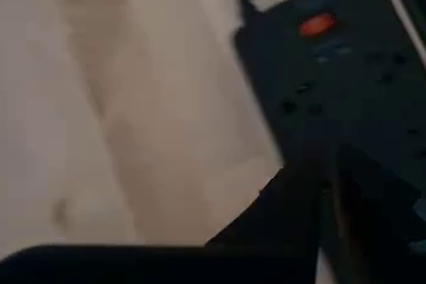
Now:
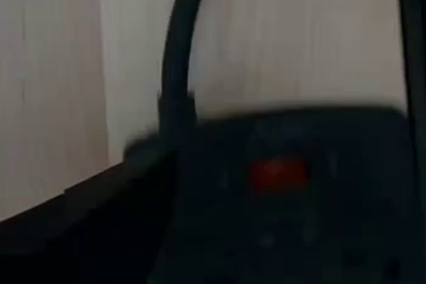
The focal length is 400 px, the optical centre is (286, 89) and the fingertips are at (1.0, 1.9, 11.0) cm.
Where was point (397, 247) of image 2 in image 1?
[396, 45]
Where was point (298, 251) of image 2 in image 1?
[345, 62]
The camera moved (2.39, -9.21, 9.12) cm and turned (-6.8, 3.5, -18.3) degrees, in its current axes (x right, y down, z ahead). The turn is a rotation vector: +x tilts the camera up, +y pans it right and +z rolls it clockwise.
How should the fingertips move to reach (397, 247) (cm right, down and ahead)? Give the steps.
In image 1: (396, 45)
Lens distortion: small
With the camera's turn undone = (396, 45) rotated by (6.8, -3.5, 18.3) degrees = (388, 31)
Shift in y = 31 − 247 = -216 px
Pixels from centre = 31 − 89 = -58 px
Depth = (focal length × move down − pixels from centre × move ahead) / shift = (400 × (-9.21) − (-58) × 9.12) / (-216) = (-3684 − (-528.96)) / (-216) = -3155.04 / (-216) = 14.6 cm
Right of the camera = (x − centre x) × depth / focal length = (397 − 286) × 14.6 / 400 = 4.1 cm
Down from the camera = (y − centre y) × depth / focal length = (247 − 89) × 14.6 / 400 = 5.8 cm
Offset = (right, down, depth) − fingertips = (4.1, 5.8, 14.6) − (1.0, 1.9, 11.0) = (3.1, 3.9, 3.6) cm
Between the fingers? no
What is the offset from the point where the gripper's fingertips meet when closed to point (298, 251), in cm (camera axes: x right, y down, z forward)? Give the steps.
In image 1: (345, 62)
Lens distortion: small
With the camera's turn undone = (345, 62) rotated by (6.8, -3.5, 18.3) degrees = (334, 31)
Shift in y = 31 − 251 = -220 px
Pixels from centre = 31 − 89 = -58 px
Depth = (focal length × move down − pixels from centre × move ahead) / shift = (400 × (-9.21) − (-58) × 9.12) / (-220) = (-3684 − (-528.96)) / (-220) = -3155.04 / (-220) = 14.3 cm
Right of the camera = (x − centre x) × depth / focal length = (298 − 286) × 14.3 / 400 = 0.4 cm
Down from the camera = (y − centre y) × depth / focal length = (251 − 89) × 14.3 / 400 = 5.8 cm
Offset = (right, down, depth) − fingertips = (0.4, 5.8, 14.3) − (1.0, 1.9, 11.0) = (-0.6, 3.9, 3.3) cm
Between the fingers? no
